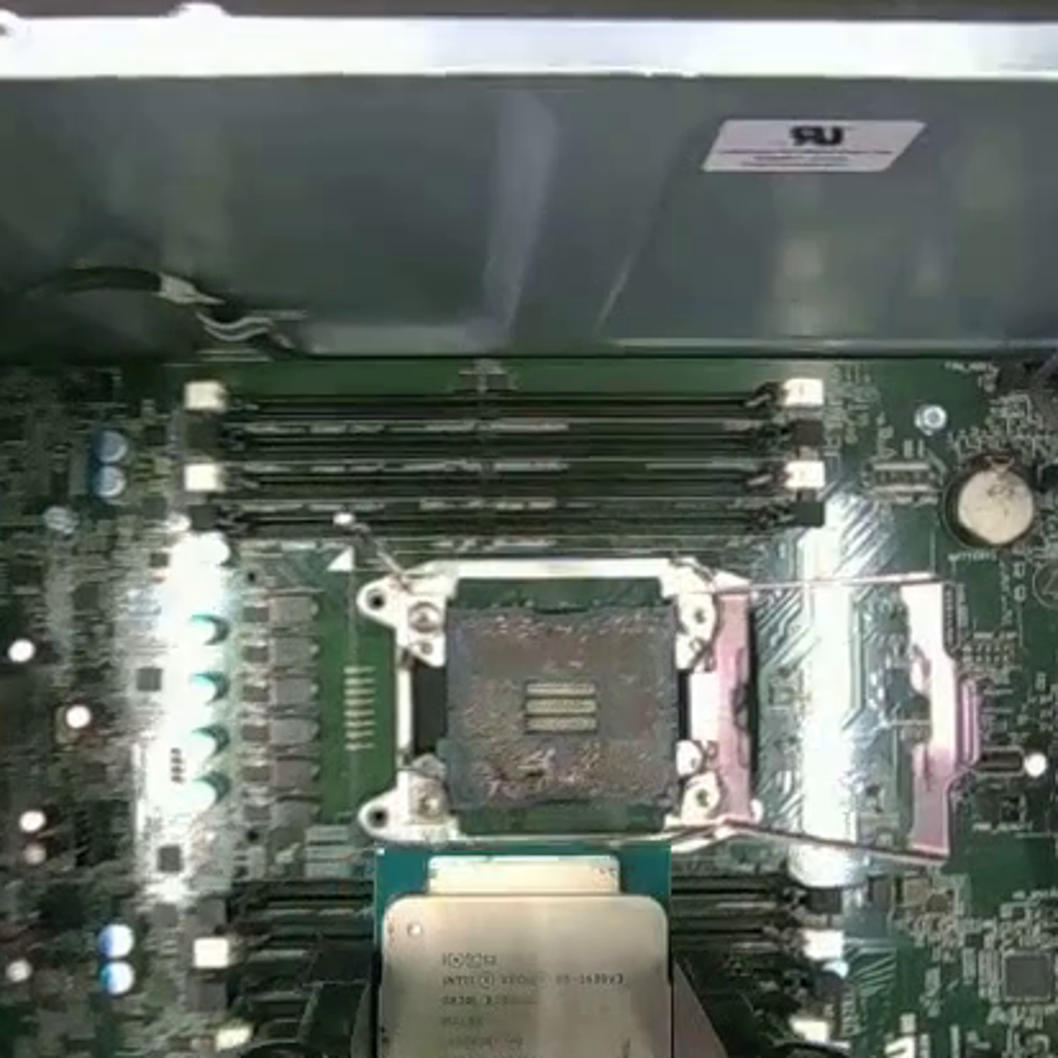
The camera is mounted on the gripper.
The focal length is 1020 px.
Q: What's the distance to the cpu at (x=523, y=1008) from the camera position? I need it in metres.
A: ~0.150 metres
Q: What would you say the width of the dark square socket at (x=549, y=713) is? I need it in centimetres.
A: ~5.9 centimetres
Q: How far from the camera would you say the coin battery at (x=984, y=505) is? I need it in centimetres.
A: ~26.1 centimetres
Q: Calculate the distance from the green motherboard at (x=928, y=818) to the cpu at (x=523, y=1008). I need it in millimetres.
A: ~158 millimetres
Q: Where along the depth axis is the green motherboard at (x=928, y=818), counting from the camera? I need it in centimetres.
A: ~26.1 centimetres
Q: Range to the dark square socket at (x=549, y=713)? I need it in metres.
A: ~0.260 metres
